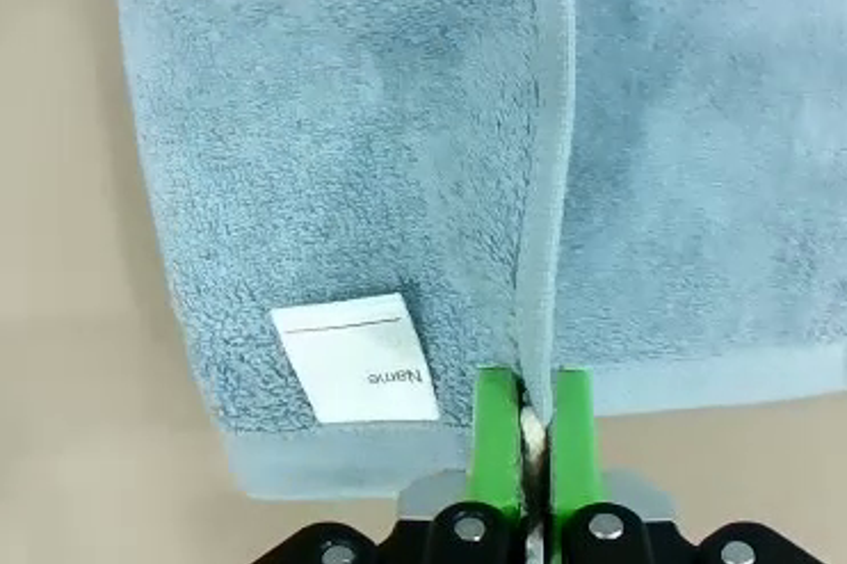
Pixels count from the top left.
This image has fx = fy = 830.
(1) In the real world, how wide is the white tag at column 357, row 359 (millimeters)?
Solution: Roughly 35mm
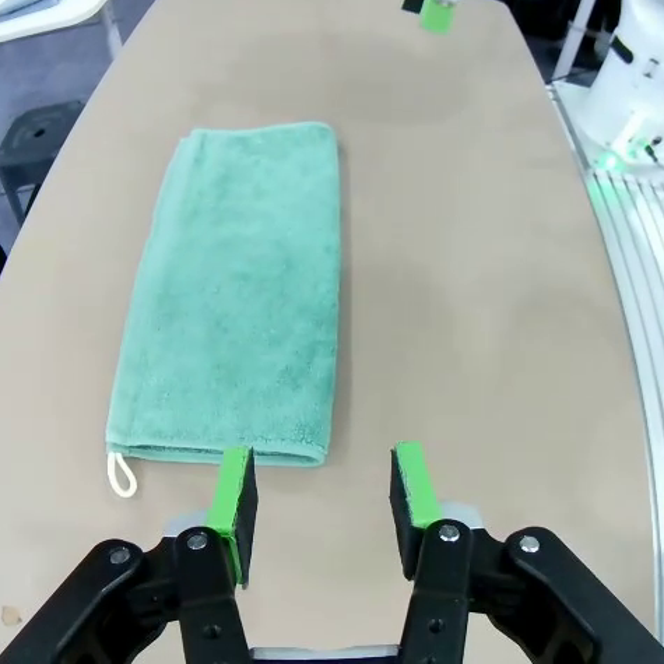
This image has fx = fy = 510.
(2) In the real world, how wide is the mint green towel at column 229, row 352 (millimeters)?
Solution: Roughly 176mm
